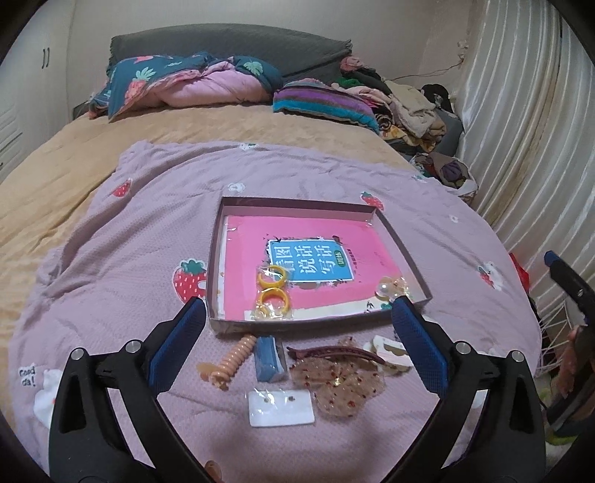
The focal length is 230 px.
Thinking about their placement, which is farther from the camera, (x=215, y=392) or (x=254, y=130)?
(x=254, y=130)

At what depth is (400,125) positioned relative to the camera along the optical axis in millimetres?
1516

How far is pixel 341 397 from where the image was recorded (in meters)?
0.174

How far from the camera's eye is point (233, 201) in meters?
0.380

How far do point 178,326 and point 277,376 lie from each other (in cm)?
16.2

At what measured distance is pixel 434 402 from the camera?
7.77 inches

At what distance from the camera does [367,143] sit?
92.3cm

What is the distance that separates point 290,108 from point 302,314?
106.5cm

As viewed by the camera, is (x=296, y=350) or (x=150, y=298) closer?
(x=296, y=350)

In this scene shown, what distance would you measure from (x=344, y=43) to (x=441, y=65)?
3.198 feet

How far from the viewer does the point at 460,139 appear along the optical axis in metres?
1.483

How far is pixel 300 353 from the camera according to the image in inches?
8.49

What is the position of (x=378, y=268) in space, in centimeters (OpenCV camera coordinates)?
(13.6, 5.3, 36.3)

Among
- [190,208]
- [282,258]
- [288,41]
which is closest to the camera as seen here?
[282,258]

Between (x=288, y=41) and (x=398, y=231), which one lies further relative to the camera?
(x=288, y=41)

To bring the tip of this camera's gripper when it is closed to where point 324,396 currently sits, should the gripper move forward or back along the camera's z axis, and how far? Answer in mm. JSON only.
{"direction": "forward", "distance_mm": 45}

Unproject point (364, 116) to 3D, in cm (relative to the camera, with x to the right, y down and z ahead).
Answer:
(37.6, -67.2, 111.9)

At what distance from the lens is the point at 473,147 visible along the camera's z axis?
138.5cm

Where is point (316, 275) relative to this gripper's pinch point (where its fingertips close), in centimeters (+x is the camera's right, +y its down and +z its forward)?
(2.8, 2.1, 19.9)

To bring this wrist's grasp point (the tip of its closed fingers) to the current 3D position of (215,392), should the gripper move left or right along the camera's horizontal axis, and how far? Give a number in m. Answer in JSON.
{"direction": "left", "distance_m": 0.082}

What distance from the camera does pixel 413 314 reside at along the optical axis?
0.294ft

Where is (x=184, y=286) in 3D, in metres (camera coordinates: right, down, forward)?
(-0.147, 0.065, 0.270)

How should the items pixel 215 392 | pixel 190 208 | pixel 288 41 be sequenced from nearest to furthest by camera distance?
pixel 215 392, pixel 190 208, pixel 288 41

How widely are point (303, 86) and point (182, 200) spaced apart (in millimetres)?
1052

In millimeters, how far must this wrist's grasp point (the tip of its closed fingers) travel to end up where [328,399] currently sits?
124

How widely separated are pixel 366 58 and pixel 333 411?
8.025 ft

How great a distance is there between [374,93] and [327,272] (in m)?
1.633
